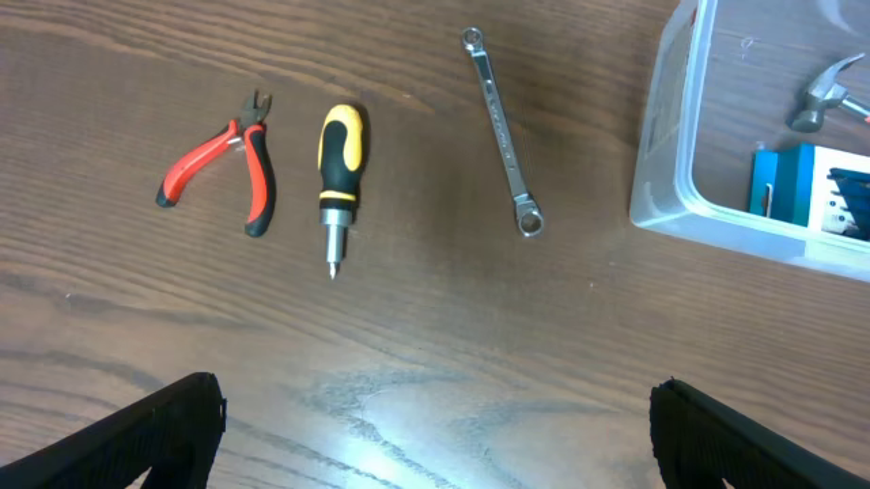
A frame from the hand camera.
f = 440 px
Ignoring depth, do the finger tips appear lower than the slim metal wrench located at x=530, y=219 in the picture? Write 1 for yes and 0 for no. 1.
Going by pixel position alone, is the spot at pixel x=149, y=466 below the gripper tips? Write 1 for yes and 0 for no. 1.
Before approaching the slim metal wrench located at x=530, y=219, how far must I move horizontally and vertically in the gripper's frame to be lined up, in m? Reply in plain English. To line the gripper up with the slim metal wrench located at x=530, y=219 in its own frame, it should move 0.066 metres to the right and 0.050 metres down.
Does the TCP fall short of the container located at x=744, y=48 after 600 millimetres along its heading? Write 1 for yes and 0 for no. 0
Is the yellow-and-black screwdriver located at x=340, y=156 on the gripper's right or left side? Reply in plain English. Aligning the TCP with the yellow-and-black screwdriver located at x=340, y=156 requires a shift to the left.
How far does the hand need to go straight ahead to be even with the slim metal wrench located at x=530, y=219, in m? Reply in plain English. Measured along the approach axis, the fingertips are short of the slim metal wrench located at x=530, y=219 by 0.221 metres.
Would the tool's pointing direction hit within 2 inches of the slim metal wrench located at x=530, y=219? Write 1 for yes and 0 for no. 0
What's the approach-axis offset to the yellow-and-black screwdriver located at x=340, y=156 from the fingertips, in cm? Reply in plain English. In the gripper's forward direction, the gap from the tips to the yellow-and-black screwdriver located at x=340, y=156 measures 22.5 centimetres.
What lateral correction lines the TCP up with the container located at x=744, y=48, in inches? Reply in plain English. I need to move sideways to line up with the container located at x=744, y=48, and the move is 9.1 inches to the right.
